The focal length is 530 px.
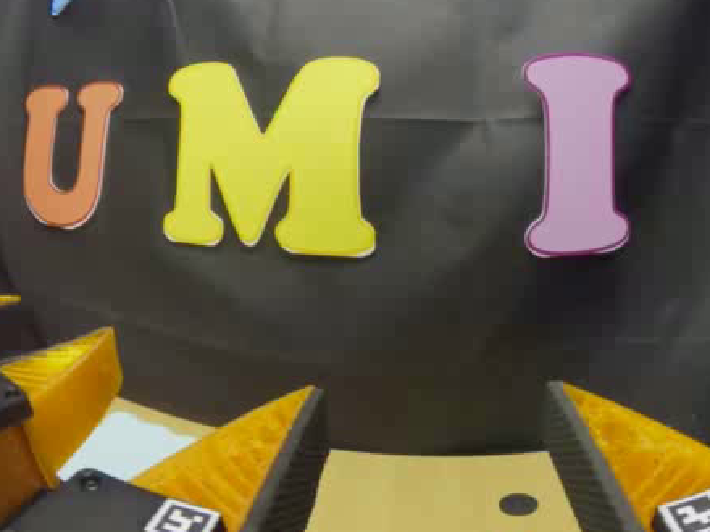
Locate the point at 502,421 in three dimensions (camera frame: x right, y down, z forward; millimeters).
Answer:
(246, 311, 860)

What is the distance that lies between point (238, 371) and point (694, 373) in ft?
2.649

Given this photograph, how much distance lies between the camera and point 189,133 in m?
0.868

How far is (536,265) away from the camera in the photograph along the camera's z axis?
782mm

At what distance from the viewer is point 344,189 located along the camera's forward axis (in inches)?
32.18

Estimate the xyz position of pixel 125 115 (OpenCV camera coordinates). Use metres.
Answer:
(-0.454, -0.314, 0.923)

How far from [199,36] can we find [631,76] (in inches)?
29.41

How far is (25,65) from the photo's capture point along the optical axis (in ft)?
3.224

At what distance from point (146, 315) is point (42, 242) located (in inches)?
12.90

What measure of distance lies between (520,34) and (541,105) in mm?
137

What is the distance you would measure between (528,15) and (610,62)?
15.7cm

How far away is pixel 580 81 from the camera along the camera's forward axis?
0.701 m

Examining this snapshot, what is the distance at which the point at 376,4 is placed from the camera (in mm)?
760

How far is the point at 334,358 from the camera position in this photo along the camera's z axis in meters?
0.886

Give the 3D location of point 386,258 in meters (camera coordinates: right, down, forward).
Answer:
(0.049, -0.014, 0.826)

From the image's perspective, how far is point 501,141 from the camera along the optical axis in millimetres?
749

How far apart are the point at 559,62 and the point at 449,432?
722 millimetres

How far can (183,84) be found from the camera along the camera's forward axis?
2.819ft
